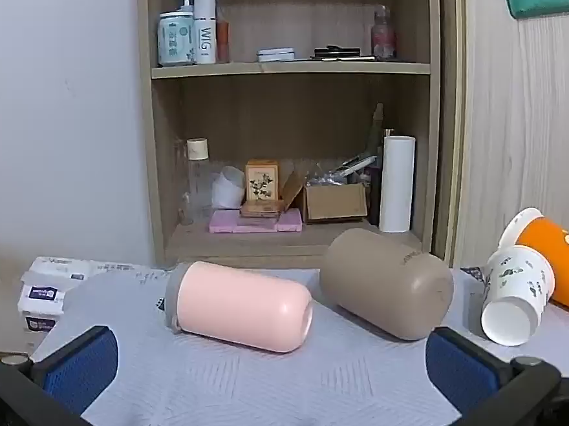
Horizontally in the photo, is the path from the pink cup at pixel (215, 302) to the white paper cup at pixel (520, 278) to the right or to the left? right
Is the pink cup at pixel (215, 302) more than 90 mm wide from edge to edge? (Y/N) N
